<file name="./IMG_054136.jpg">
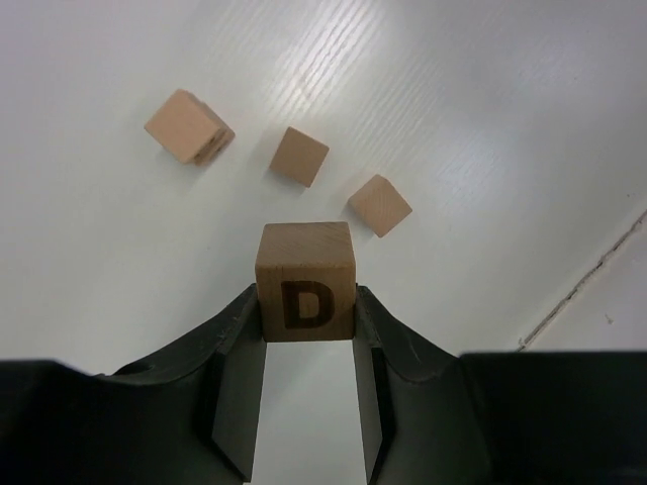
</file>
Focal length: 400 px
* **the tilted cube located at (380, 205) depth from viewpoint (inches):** 10.6
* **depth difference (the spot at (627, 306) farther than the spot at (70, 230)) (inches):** 2.0
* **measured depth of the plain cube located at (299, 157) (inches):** 10.1
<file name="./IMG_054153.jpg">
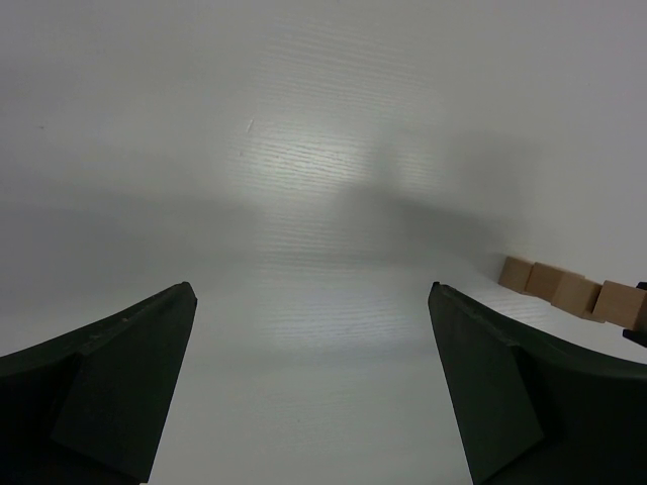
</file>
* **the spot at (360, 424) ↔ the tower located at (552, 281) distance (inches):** 8.4
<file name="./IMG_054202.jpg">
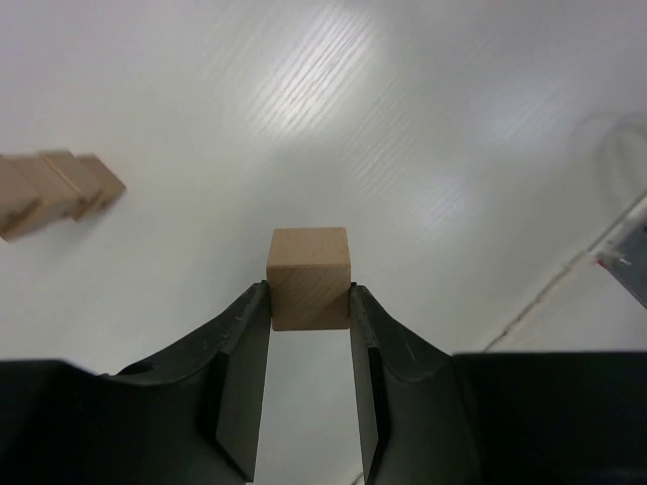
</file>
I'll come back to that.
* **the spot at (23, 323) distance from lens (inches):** 11.4
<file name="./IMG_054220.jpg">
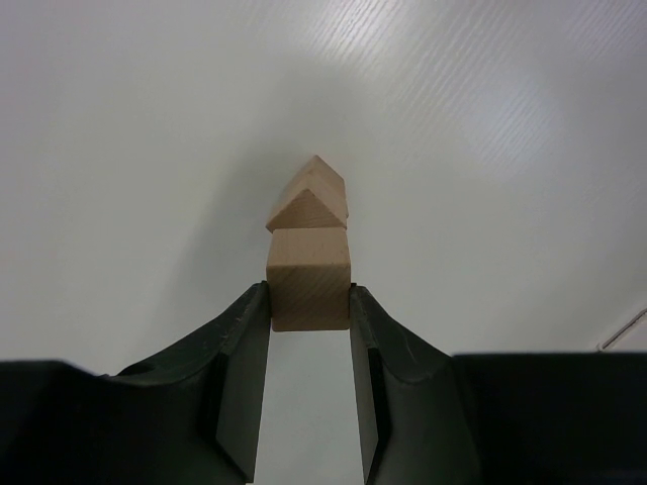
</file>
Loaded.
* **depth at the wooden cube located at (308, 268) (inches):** 5.6
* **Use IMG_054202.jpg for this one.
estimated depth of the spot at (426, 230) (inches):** 11.7
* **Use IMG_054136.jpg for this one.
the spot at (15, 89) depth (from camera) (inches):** 10.1
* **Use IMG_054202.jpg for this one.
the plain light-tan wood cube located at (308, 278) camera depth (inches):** 5.7
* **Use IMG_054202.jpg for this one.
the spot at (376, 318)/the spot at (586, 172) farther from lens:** spot at (586, 172)
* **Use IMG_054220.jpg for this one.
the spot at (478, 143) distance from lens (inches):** 11.7
